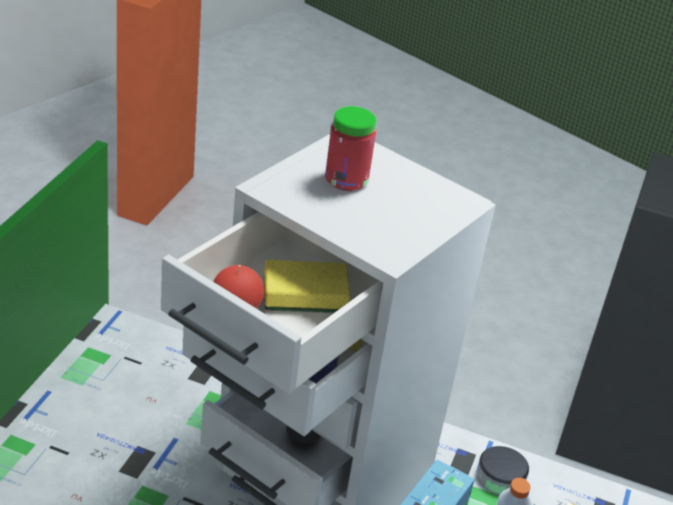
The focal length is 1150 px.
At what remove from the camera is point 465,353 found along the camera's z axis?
3573 millimetres

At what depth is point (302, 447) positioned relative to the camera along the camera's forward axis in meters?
1.770

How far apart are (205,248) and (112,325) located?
2.271ft

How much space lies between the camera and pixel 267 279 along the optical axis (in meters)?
1.526

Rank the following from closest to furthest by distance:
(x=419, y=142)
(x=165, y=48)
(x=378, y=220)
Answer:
(x=378, y=220) < (x=165, y=48) < (x=419, y=142)

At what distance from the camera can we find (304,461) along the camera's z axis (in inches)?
68.79

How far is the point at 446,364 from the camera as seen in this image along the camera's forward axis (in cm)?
173.2

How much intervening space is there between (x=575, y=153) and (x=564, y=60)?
377 millimetres

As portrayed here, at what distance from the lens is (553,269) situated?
3.973 m

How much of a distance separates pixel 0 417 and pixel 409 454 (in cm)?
68.5

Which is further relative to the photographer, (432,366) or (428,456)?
(428,456)

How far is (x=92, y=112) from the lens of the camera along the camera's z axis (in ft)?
14.627

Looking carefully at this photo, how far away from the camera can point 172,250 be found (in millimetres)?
3822

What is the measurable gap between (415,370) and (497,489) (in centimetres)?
37.4

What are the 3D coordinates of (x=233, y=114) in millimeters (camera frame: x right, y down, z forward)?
(-408, -545, 4561)

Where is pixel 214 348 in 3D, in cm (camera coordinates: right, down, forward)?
(-16.4, 12.9, 154.0)

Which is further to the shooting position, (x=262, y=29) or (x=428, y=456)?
(x=262, y=29)
